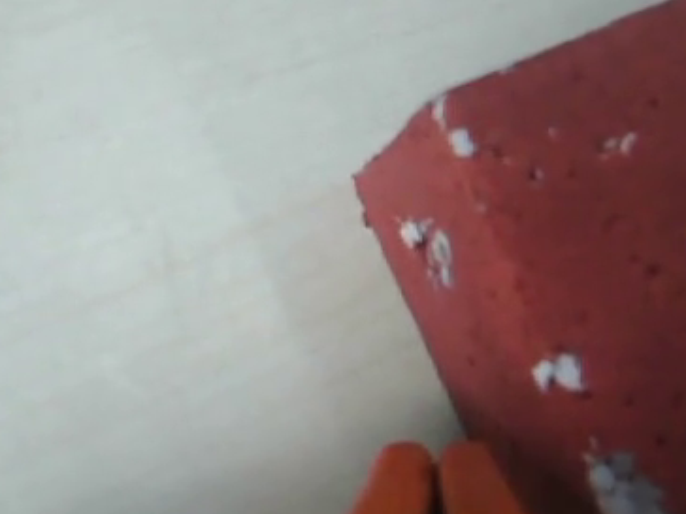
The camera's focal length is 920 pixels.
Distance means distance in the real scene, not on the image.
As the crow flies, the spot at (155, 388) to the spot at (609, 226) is 71mm.
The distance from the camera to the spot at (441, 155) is 103mm.
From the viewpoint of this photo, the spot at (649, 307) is 99mm away.
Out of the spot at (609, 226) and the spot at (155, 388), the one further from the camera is the spot at (155, 388).
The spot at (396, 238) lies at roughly 135mm from the camera.
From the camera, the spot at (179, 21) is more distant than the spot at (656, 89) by 42mm.
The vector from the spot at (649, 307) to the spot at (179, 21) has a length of 84mm.
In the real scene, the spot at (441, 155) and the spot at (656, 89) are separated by 25mm, point to point.
